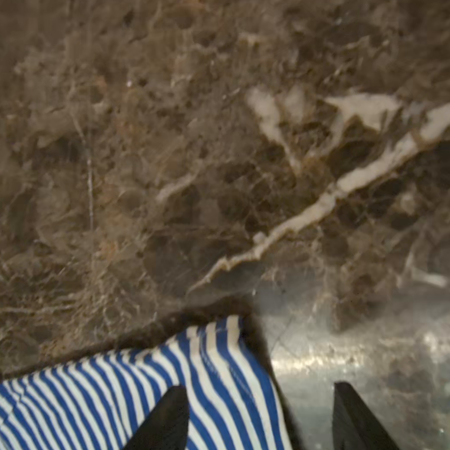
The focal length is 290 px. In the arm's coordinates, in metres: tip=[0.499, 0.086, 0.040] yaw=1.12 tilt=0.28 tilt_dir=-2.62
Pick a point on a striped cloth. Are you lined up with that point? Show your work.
Striped cloth: pixel (32, 435)
Spot straight below the gripper: (274, 350)
Error right in the image ≈ -0.145 m
Error up in the image ≈ -0.084 m
Image right, in the arm's axes = (cos(yaw), sin(yaw)) = (cos(1.12), sin(1.12)) = (0.436, 0.900)
Image up, in the arm's axes = (-sin(yaw), cos(yaw)) = (-0.900, 0.436)
Move = error right × image right + error up × image up = -0.145 × (0.436, 0.900) + (-0.084) × (-0.900, 0.436) = (0.012, -0.167) m
Goal = tip + move = (0.499, 0.086) + (0.012, -0.167) = (0.511, -0.081) m
Distance to move = √(0.012² + (-0.167)²) = 0.167 m
Lined up (within 0.02 m)? 0.167 ≥ 0.02, so no
